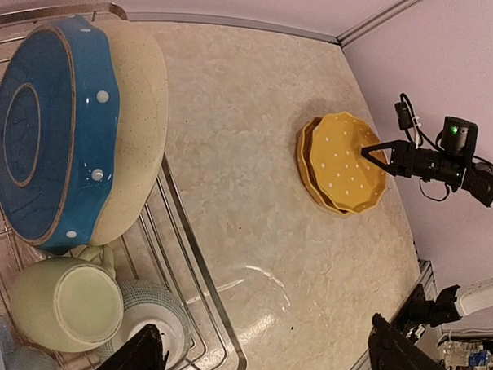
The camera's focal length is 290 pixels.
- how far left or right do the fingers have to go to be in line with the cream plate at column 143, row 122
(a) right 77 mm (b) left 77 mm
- (b)
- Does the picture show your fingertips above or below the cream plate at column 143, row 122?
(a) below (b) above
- (a)
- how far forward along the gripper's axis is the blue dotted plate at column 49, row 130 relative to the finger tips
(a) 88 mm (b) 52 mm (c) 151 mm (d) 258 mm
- (a)
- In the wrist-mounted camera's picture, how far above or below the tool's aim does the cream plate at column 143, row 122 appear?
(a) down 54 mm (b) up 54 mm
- (b)
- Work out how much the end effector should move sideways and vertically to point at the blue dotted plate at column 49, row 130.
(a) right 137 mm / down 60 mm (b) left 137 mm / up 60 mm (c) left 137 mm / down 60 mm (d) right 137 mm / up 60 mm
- (b)
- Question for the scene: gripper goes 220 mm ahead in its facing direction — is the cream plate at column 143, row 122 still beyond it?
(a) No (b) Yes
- (a)
